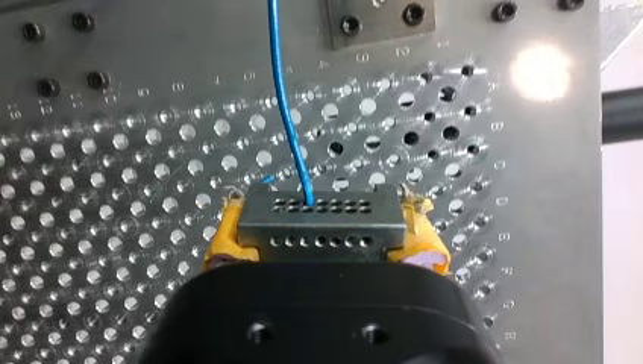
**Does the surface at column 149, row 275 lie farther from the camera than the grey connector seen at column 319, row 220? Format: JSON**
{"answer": true}

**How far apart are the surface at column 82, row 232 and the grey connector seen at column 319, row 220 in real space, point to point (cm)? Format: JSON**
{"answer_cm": 21.6}

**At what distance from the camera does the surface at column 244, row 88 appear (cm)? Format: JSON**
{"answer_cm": 24.3}

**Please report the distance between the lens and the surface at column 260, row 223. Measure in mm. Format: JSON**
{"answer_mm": 115}

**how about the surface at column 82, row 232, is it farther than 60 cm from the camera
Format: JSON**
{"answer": false}

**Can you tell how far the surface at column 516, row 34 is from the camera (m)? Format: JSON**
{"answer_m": 0.221}

